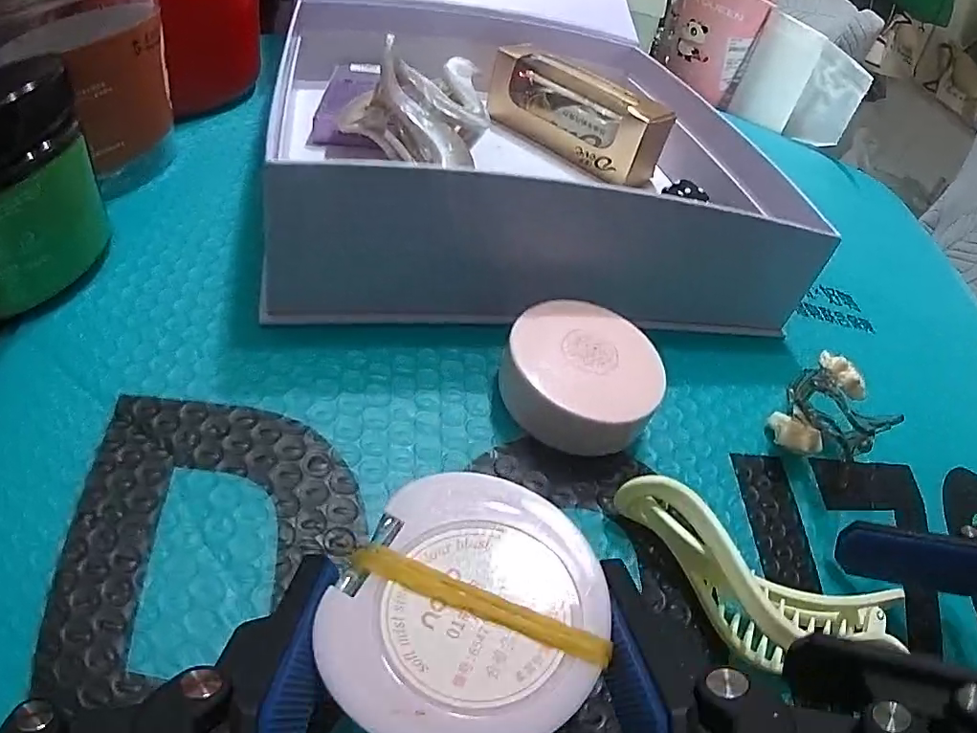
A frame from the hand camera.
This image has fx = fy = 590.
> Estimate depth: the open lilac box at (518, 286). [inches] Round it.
About 8 inches
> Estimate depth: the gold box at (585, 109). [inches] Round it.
About 11 inches
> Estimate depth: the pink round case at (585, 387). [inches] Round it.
About 6 inches
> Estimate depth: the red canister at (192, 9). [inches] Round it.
About 9 inches
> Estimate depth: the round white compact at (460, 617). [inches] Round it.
About 4 inches
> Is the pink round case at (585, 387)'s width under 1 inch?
No
